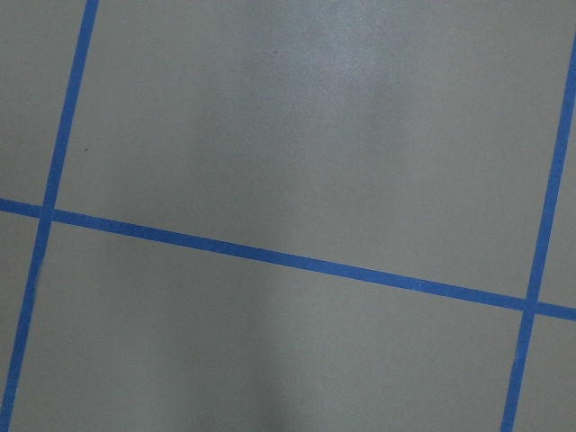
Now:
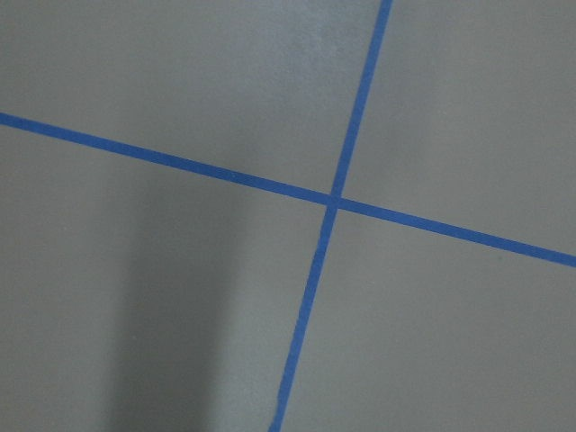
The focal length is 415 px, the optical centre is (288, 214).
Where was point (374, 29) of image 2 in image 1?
out of view
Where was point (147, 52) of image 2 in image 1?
[352, 191]
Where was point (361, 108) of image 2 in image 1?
out of view
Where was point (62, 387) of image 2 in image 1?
out of view
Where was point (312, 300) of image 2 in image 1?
out of view
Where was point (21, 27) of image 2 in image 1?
[218, 170]
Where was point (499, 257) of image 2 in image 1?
out of view
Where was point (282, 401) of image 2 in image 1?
out of view
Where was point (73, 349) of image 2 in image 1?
out of view
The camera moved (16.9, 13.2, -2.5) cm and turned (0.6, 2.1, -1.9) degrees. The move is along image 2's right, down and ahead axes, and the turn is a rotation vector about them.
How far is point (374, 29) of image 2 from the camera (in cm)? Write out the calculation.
Match in image 1: out of view, so can't triangulate
Depth: about 38.4 cm
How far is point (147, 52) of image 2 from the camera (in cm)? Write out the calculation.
Match in image 1: (352, 191)
Lens distortion: small
Corrected for the turn = (352, 191) rotated by (-0.6, -2.1, 1.9) degrees = (337, 197)
Shift in x = 337 - 147 = 190 px
Pixels from centre = 337 - 288 = 49 px
Depth = (focal length * move right - pixels from centre * move ahead) / shift = (415 * 16.9 - 49 * (-2.5)) / 190 = (7013.5 - (-122.5)) / 190 = 7136 / 190 = 37.6 cm
